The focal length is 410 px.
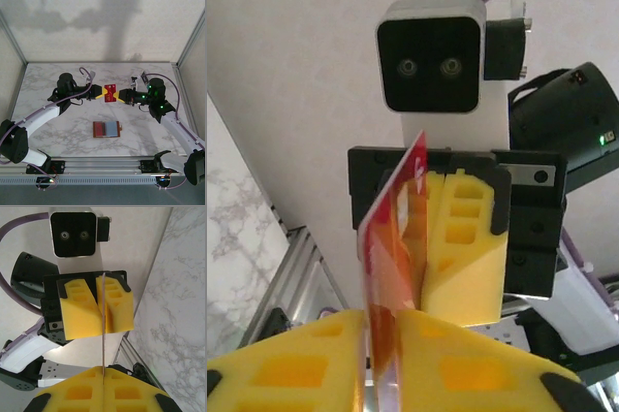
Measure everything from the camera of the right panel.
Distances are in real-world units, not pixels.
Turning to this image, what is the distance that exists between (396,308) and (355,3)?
60.1cm

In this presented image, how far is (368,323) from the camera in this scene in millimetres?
81

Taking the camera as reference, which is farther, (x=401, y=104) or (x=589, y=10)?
(x=589, y=10)

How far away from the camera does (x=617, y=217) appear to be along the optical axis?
2.410ft

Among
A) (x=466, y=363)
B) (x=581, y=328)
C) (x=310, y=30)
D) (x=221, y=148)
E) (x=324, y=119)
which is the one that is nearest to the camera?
(x=466, y=363)

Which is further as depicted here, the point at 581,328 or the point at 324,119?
the point at 324,119

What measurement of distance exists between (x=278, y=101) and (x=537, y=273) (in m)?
0.581

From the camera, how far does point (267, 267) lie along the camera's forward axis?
0.593m

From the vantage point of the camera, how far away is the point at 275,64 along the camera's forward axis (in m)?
0.631

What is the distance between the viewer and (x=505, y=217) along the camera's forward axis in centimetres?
14.5

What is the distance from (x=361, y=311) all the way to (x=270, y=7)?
0.634 metres

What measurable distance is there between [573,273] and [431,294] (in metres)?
0.272

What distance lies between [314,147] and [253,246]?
211 mm

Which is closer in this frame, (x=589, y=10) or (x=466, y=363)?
(x=466, y=363)

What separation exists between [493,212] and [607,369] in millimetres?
369

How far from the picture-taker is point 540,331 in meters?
0.473

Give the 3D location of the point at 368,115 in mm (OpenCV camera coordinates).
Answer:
(-75, -152, 671)

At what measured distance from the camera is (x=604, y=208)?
726mm

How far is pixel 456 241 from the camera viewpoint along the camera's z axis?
0.462 feet

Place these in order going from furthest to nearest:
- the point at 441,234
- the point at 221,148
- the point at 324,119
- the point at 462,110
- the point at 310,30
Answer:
the point at 324,119 → the point at 310,30 → the point at 221,148 → the point at 462,110 → the point at 441,234

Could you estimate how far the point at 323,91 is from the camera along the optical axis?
652mm

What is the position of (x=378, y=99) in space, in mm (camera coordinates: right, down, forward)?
(-56, -174, 659)

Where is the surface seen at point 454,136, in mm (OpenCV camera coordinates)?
(20, -33, 197)
